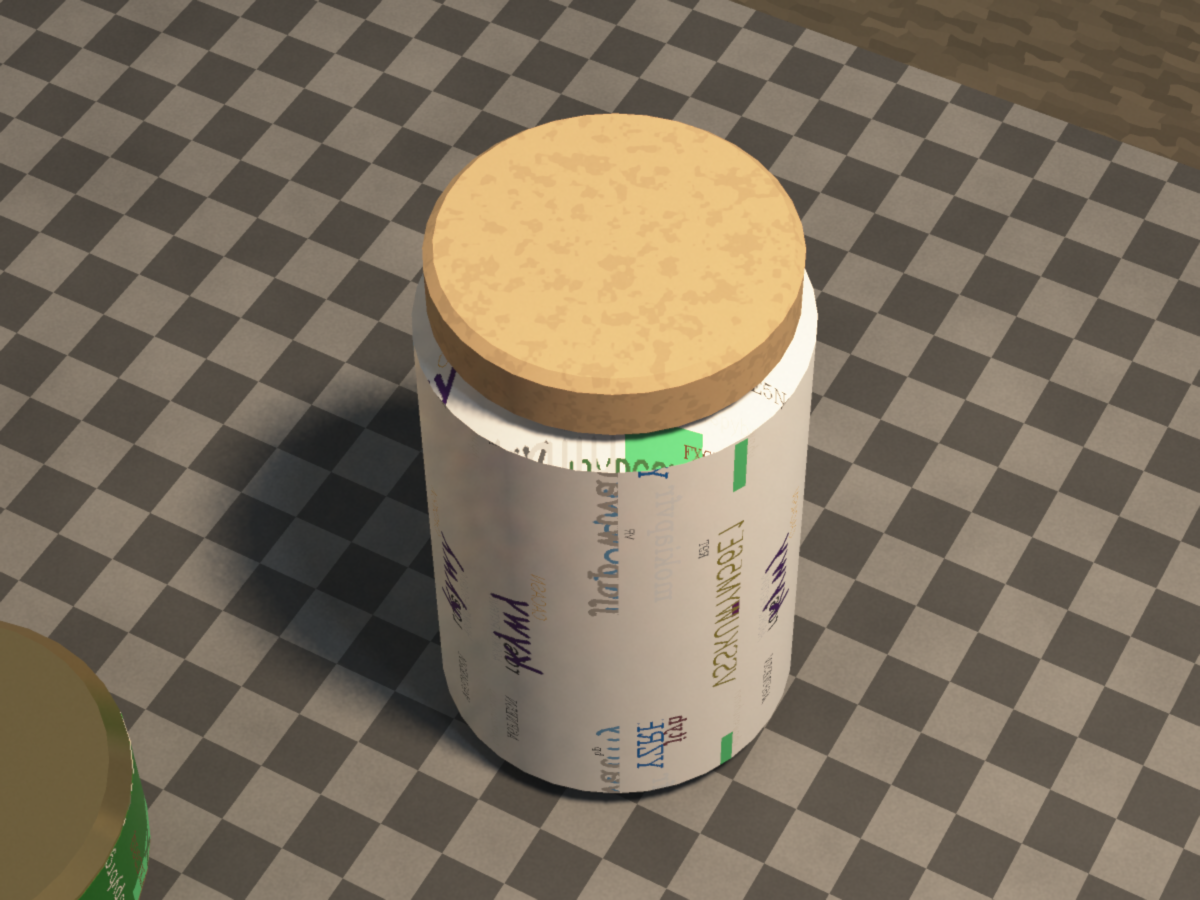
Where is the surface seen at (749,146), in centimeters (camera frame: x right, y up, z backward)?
(3.8, 7.7, -70.4)

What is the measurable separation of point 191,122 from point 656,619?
245 mm

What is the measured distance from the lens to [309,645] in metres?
0.607

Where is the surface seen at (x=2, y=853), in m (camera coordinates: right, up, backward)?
(-0.115, -0.078, -0.535)

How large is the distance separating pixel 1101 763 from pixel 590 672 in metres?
0.119

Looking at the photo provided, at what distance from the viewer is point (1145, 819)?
0.578m

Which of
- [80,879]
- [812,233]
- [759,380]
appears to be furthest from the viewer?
[812,233]

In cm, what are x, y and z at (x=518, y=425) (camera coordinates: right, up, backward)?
(-1.5, 0.4, -49.5)

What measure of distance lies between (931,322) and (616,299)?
0.190 meters

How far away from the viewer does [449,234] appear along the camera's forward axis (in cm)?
50.2

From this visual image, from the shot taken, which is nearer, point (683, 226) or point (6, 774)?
point (683, 226)

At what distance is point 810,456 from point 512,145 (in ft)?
0.495

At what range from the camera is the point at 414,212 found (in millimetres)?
690

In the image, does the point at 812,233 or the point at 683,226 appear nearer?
the point at 683,226

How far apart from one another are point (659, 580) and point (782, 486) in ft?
0.097

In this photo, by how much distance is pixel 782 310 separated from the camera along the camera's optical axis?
49.2 cm

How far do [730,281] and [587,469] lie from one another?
0.139 ft

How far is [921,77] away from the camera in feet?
2.359

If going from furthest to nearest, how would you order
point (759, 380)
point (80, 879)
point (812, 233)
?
1. point (812, 233)
2. point (80, 879)
3. point (759, 380)

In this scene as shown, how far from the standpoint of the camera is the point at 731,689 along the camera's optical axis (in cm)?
56.0

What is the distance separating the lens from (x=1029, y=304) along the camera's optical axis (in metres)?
0.669

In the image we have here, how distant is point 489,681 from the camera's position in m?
0.562
